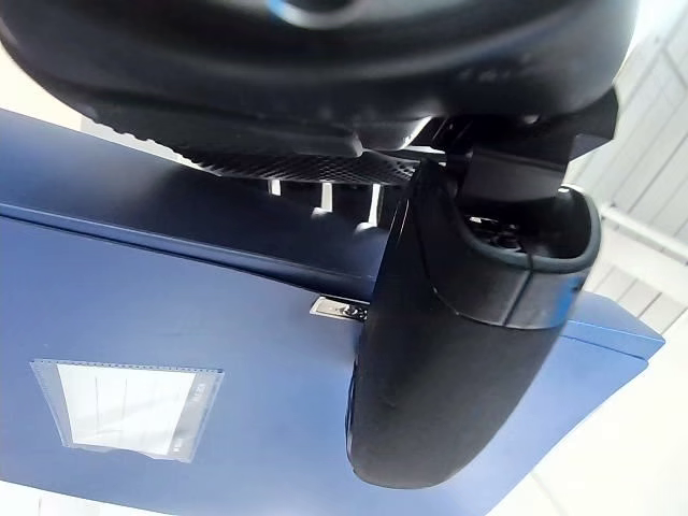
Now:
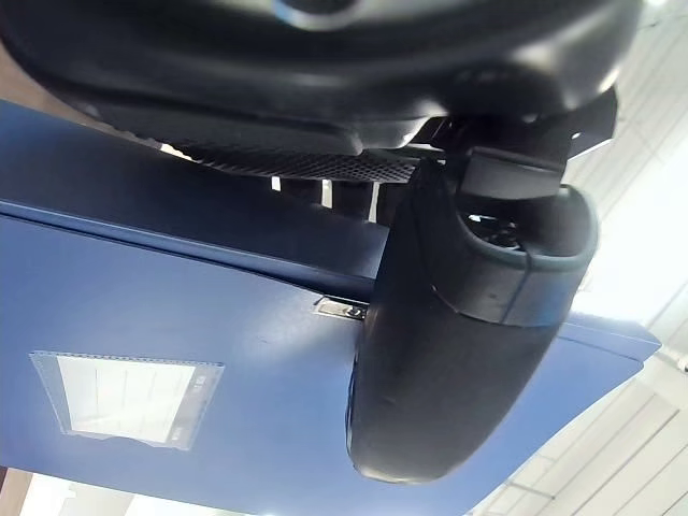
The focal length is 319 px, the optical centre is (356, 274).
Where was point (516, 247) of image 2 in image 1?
on the gripper
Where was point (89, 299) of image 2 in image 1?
out of view
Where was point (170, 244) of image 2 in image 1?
moved
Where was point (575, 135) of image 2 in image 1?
on the gripper
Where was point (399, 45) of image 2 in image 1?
on the gripper
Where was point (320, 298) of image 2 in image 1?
moved
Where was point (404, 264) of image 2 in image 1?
on the gripper
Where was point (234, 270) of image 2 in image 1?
moved
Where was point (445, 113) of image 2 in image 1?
on the gripper
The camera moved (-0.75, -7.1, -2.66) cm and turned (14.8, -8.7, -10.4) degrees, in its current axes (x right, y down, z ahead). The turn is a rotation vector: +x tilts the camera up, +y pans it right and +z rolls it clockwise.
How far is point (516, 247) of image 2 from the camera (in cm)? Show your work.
Same point in image 1: it moves with the camera, so can't triangulate
Estimated depth ≈ 4.7 cm
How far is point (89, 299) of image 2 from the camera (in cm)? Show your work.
Same point in image 1: out of view, so can't triangulate
Estimated depth ≈ 9.1 cm
